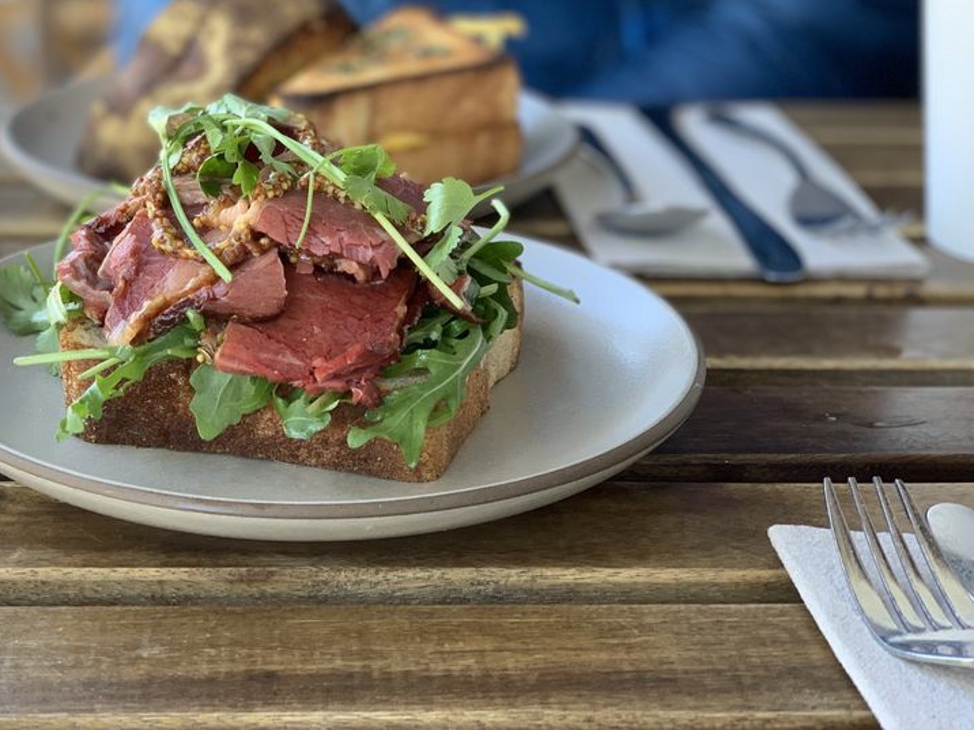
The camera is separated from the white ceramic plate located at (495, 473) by 0.62 m.
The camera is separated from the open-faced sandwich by 0.62 m.
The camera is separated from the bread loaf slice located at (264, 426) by 0.63 m.
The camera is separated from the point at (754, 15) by 1.26 m.
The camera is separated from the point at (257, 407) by 0.62 m.
